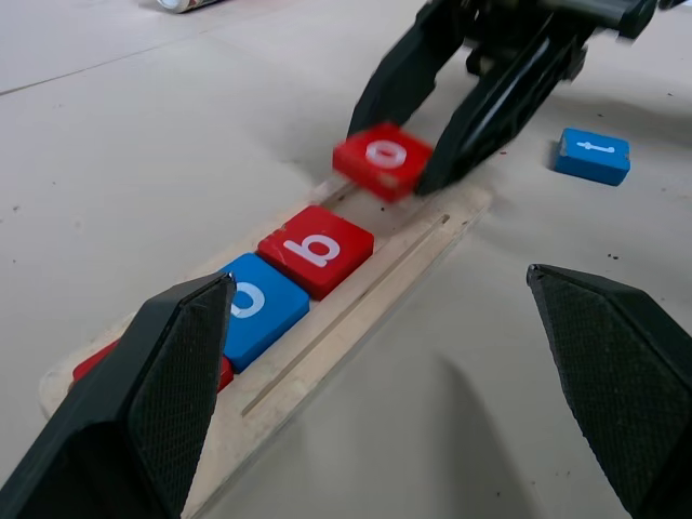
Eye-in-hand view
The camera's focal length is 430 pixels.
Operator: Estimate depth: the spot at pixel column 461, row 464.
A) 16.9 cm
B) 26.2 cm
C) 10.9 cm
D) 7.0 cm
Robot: C)
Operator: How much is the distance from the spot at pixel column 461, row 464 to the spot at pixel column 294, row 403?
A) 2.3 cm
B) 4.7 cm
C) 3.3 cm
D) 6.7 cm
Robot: B)
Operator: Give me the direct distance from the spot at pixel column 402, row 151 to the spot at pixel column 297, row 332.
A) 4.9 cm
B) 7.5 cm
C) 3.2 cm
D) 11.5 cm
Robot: B)
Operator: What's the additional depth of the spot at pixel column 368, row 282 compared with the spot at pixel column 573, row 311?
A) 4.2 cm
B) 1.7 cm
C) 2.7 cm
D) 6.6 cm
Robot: D)
